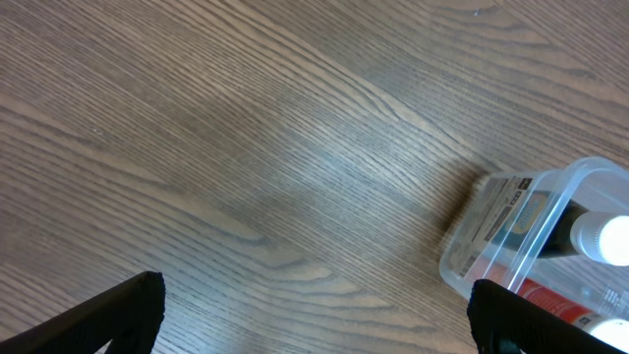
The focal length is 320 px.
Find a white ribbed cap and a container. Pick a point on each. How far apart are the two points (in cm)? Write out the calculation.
White ribbed cap: at (600, 231), depth: about 18.2 cm
Container: at (518, 205), depth: about 22.5 cm
Gap in the image plane: about 2.3 cm
Depth gap = 22.5 - 18.2 = 4.3 cm
Total distance = sqrt(gap in the image plane^2 + depth gap^2) = sqrt(2.3^2 + 4.3^2) = 4.9 cm
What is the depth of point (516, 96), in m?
0.29
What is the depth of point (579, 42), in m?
0.30
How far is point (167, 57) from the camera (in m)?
0.26
